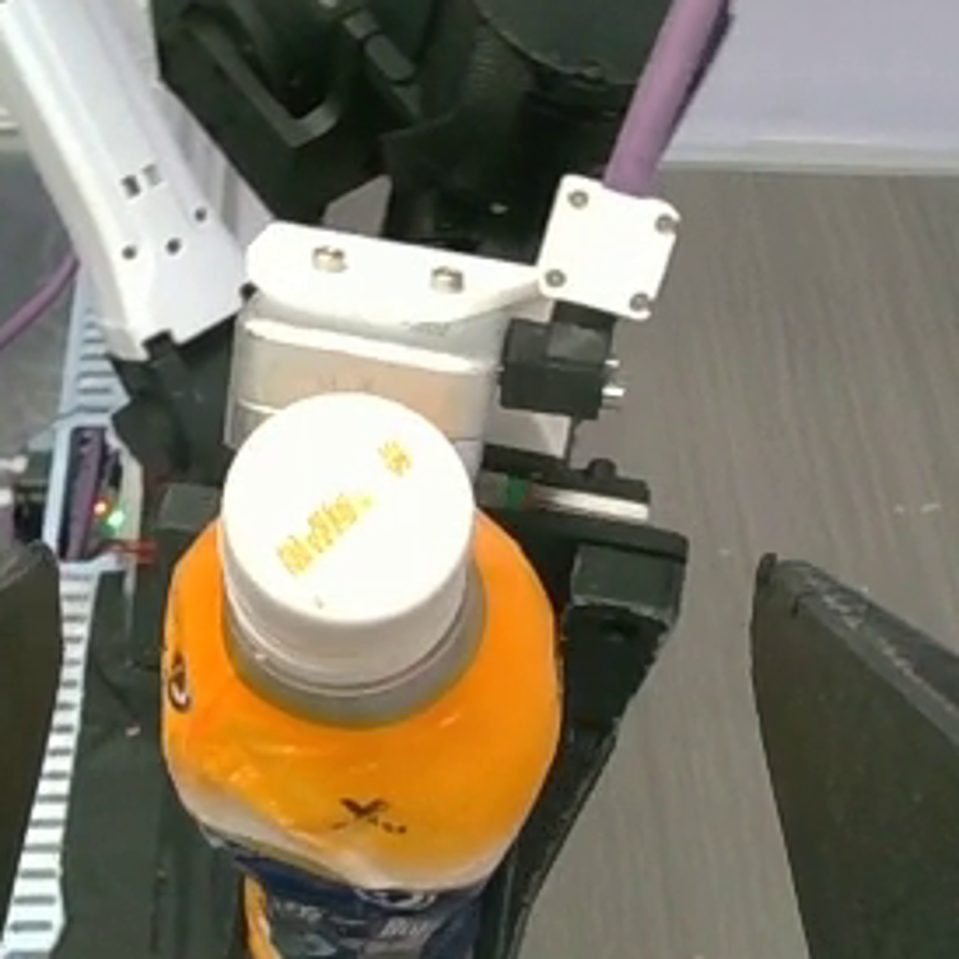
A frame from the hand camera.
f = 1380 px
Q1. Does the cap located at [344, 516] exceed the width that fits between gripper fingers opened to 4 cm?
A1. No

Q2. Going from the orange bottle located at [362, 656] to the cap located at [344, 516], what are the camera-frame left/right, up/down and forward/back distances? (Unit: cm)
A2. 0.2 left; 1.7 up; 0.4 back

